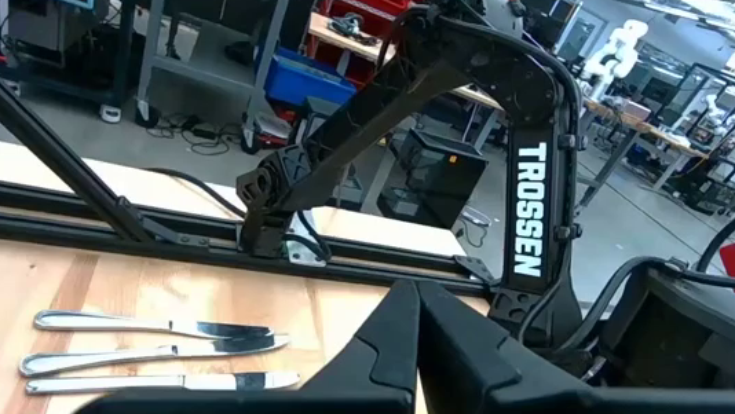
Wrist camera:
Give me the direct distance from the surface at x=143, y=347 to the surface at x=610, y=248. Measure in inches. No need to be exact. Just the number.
154
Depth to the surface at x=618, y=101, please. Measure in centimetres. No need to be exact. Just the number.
337
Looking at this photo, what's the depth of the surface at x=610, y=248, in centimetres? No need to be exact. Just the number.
362
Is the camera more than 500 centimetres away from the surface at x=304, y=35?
no
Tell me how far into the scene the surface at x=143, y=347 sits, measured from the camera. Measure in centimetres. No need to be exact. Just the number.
41
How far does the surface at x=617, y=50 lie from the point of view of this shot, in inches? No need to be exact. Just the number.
125
